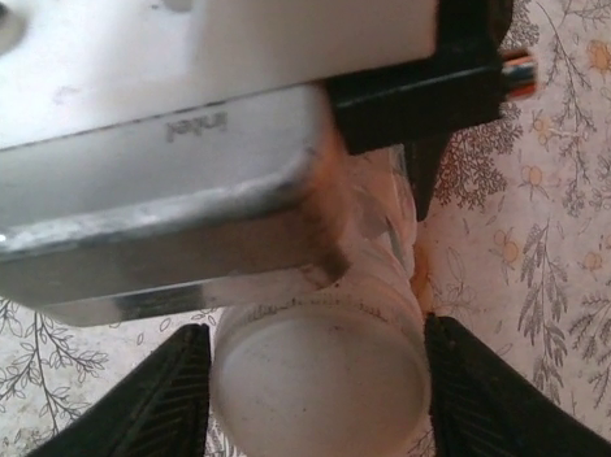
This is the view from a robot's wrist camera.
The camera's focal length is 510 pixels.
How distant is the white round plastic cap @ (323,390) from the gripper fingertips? 1.2 centimeters from the fingertips.
